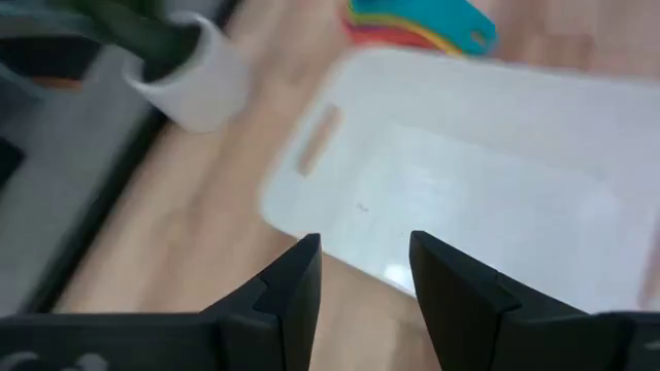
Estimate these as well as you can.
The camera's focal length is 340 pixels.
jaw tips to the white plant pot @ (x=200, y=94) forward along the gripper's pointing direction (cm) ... 24
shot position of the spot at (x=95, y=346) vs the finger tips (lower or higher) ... lower
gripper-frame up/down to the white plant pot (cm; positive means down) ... -3
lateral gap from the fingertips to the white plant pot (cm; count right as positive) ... -14
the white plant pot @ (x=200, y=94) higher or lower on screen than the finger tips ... higher
